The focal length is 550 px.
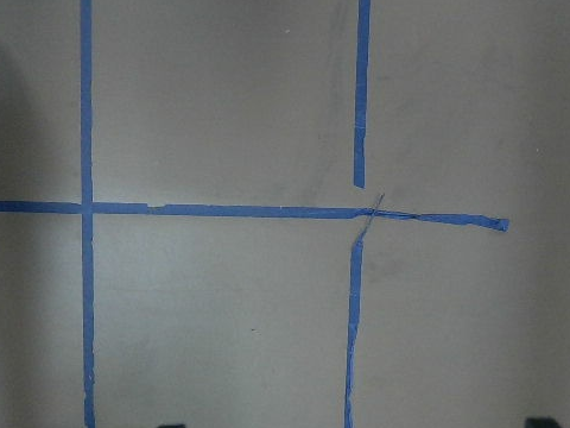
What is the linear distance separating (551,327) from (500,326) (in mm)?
47

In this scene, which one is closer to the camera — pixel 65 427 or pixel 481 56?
pixel 481 56

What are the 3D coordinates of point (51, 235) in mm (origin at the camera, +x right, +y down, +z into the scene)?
(-211, 20, 509)

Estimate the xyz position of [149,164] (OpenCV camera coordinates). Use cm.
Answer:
(-12.1, -4.4, 50.1)

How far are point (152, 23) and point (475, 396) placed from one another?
446 mm

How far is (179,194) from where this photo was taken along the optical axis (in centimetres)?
50.2

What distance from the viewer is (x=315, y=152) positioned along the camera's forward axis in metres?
0.494

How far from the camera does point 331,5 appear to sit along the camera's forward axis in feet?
1.591

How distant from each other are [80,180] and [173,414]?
0.762ft

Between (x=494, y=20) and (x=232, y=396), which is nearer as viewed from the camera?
(x=494, y=20)

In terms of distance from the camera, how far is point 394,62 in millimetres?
486

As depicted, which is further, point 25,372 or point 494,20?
point 25,372

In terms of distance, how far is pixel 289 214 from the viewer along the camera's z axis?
499 mm

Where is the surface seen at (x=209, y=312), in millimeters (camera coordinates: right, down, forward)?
(-69, 90, 508)

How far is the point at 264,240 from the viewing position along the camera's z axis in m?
0.501

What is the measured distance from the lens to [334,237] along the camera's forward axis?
498mm

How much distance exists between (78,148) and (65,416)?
0.251 metres

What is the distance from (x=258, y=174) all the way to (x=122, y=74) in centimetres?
14.7

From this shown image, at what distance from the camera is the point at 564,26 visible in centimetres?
47.7

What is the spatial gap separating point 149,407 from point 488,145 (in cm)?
39.3

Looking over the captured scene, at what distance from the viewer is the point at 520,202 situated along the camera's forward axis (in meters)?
0.488
